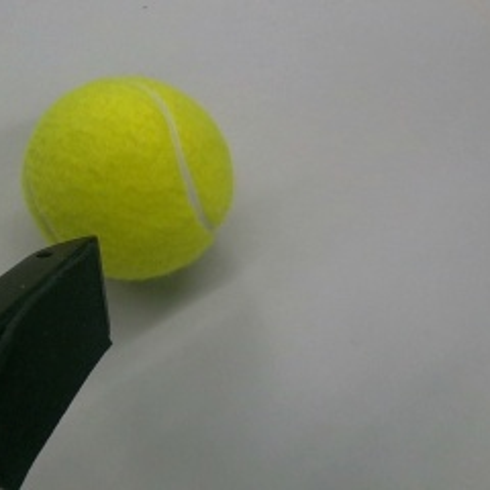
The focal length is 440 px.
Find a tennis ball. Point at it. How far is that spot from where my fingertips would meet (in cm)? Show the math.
Where the fingertips would meet: at (317, 253), depth ≈ 11.2 cm
Tennis ball: at (129, 168), depth ≈ 12.1 cm
Forward = object depth - fingertip depth = 12.1 - 11.2 = 0.9 cm
Right of the fingertips ≈ -5.0 cm
Down from the fingertips ≈ -2.3 cm
Total distance = √(forward² + right² + down²) = √(0.9² + (-5.0)² + (-2.3)²) = 5.6 cm
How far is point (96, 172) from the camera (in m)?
0.119
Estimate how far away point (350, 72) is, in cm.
25.4
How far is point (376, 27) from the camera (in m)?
0.278
